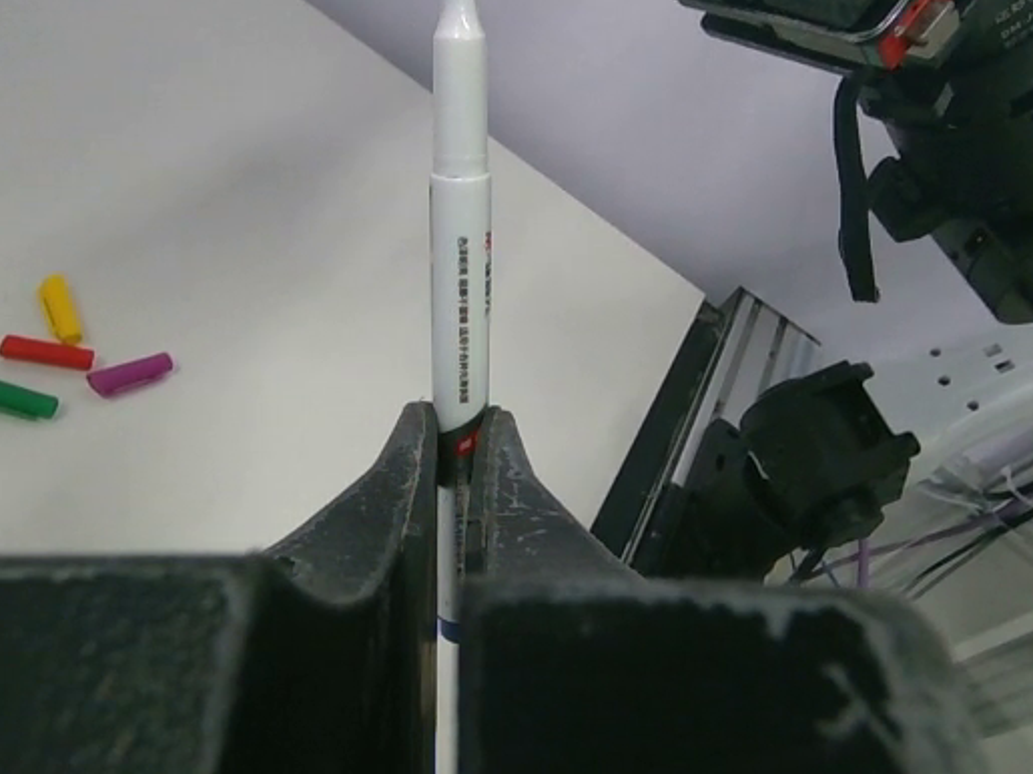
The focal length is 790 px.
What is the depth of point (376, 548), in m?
0.087
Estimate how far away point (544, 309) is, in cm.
60.4
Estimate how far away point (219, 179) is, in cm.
53.7
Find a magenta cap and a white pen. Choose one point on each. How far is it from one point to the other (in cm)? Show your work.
Magenta cap: pixel (115, 379), depth ≈ 39.9 cm
White pen: pixel (458, 179), depth ≈ 12.2 cm
Difference in the image plane ≈ 19.6 cm
Depth difference = 39.9 - 12.2 = 27.7 cm
Straight-line distance = √(difference in the image plane² + depth difference²) = √(19.6² + 27.7²) = 33.9 cm
